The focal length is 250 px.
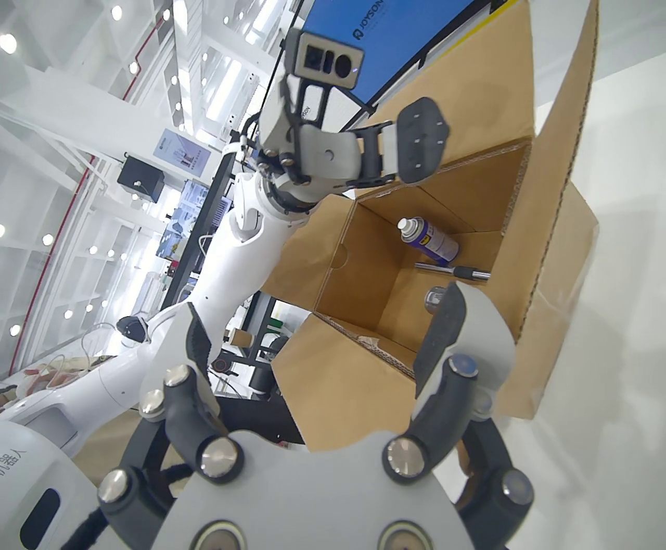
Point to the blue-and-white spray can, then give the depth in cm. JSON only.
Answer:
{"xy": [428, 239], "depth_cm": 39.0}

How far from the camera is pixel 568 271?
243 mm

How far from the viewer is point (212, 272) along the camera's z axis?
0.36 metres

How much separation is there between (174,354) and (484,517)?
0.333ft

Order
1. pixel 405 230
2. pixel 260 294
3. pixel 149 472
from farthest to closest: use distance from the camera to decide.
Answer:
pixel 260 294, pixel 405 230, pixel 149 472

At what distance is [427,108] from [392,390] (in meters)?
0.24

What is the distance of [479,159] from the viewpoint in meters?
0.24

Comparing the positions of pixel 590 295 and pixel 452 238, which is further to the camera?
pixel 452 238

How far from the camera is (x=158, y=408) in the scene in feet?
0.24

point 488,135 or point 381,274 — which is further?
point 381,274

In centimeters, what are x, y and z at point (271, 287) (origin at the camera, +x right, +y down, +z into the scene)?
(-10.6, 2.9, 48.8)

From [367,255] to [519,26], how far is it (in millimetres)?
370

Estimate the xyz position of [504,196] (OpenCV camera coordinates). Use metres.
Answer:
(0.212, -0.091, 0.286)

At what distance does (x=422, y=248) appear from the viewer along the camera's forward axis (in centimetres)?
40.4

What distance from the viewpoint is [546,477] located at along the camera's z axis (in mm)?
227

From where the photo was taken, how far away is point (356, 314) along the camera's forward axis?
506 mm

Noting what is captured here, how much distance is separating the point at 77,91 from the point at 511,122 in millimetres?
4309

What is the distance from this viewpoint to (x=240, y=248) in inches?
12.77
